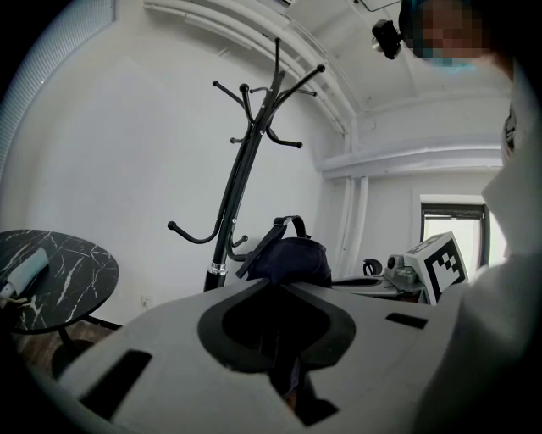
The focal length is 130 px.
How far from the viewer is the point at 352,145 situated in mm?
1211

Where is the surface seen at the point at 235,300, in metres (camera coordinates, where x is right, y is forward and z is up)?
(-0.023, 0.071, -0.054)

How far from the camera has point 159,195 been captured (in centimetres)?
64.4

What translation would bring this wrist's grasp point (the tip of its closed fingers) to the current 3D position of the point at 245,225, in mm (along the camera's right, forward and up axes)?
(-216, 891, -27)

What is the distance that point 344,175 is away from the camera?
1432mm

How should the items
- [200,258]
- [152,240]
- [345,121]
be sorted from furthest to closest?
[345,121] → [200,258] → [152,240]

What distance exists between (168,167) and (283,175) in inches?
37.61

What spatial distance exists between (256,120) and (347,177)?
155.8cm

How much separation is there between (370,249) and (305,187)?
1.002 meters

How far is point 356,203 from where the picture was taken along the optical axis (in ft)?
4.421

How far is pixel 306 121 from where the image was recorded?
1.398 m

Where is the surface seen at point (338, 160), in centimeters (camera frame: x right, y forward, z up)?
(78.2, 132.8, 64.6)

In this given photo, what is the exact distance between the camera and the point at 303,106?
1369mm

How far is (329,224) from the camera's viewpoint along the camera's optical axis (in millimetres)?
1586

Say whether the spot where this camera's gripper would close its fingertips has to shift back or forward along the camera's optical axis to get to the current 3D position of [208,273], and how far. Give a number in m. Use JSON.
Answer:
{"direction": "forward", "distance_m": 0.159}

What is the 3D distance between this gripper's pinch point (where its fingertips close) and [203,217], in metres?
0.850

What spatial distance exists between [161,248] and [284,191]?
1110 millimetres

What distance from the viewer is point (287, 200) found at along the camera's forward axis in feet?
4.100

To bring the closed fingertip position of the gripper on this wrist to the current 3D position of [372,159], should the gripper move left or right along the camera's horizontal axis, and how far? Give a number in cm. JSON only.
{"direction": "right", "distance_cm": 102.2}

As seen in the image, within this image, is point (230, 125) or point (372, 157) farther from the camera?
point (372, 157)

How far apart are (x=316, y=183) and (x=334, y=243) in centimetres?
78.0

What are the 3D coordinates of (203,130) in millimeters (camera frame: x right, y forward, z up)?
(-492, 764, 624)

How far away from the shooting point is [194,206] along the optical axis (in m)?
0.777

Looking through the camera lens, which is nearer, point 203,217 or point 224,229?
point 224,229

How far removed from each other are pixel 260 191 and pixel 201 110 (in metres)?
0.811

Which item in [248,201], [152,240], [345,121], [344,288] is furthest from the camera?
[345,121]

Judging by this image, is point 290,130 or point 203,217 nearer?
point 203,217
